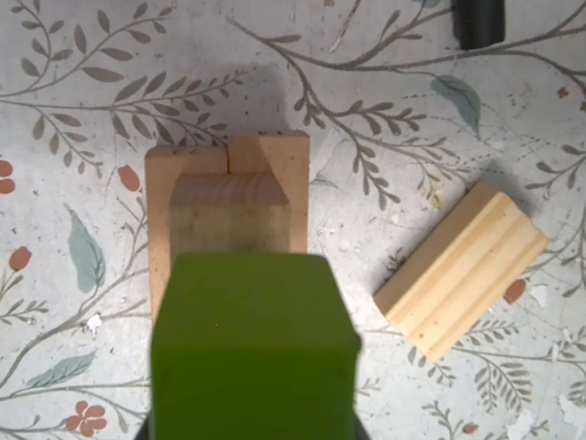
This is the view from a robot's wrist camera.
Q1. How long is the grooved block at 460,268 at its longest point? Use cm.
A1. 6.0 cm

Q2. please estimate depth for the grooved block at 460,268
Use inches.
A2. 6.4 in

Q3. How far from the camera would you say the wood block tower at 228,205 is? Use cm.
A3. 10.7 cm

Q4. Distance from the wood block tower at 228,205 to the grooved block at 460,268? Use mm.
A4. 102 mm

